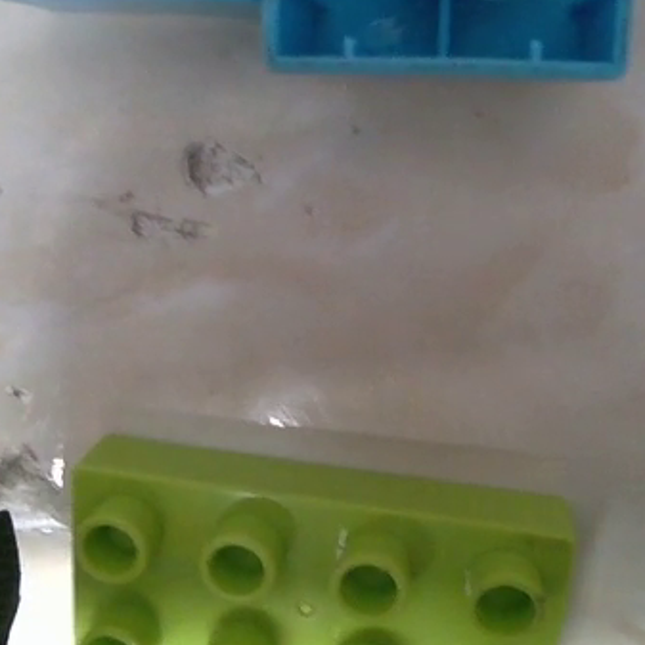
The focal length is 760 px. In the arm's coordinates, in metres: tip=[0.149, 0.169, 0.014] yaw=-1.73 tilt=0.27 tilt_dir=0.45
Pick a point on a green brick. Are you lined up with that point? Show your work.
Green brick: at (356, 596)
Where the gripper would land: (351, 558)
Gap right in the picture ≈ 0.001 m
Gap up in the picture ≈ -0.005 m
Picture right, in the arm's axes = (cos(yaw), sin(yaw)) = (cos(-1.73), sin(-1.73)) = (-0.159, -0.987)
Picture up, in the arm's axes = (-sin(yaw), cos(yaw)) = (0.987, -0.159)
Move = gap right × picture right + gap up × picture up = 0.001 × (-0.159, -0.987) + (-0.005) × (0.987, -0.159) = (-0.005, 0.000) m
Goal = tip + move = (0.149, 0.169) + (-0.005, 0.000) = (0.144, 0.169) m
Distance to move = √((-0.005)² + 0.000²) = 0.005 m
Lined up (within 0.02 m)? 0.005 < 0.02, so yes
